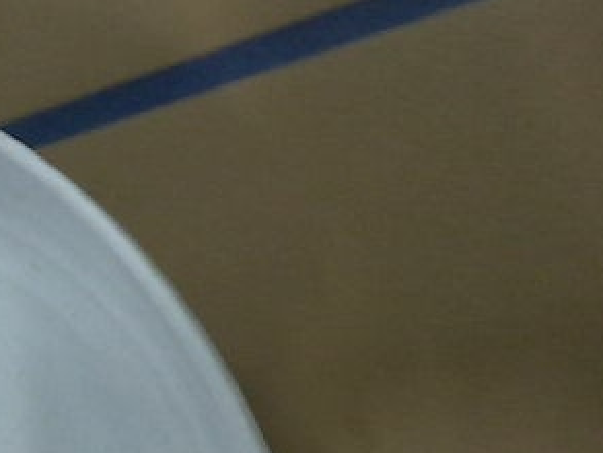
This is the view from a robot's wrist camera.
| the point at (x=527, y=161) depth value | 23 cm |
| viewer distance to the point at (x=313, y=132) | 24 cm |
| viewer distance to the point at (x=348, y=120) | 24 cm |
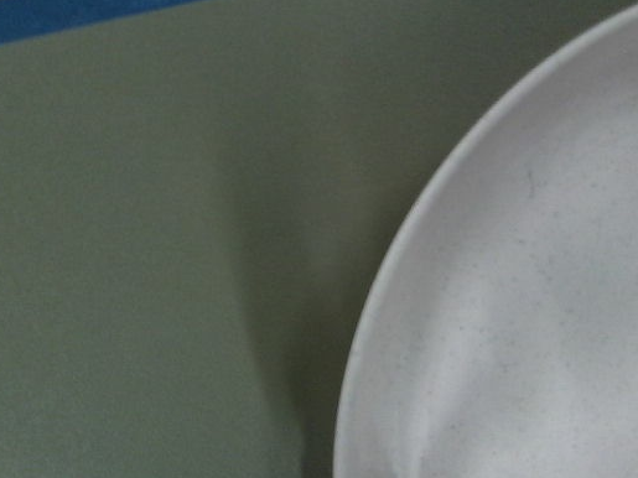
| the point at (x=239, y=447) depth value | 16 cm |
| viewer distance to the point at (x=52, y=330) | 14 cm |
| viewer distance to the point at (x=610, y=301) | 16 cm |
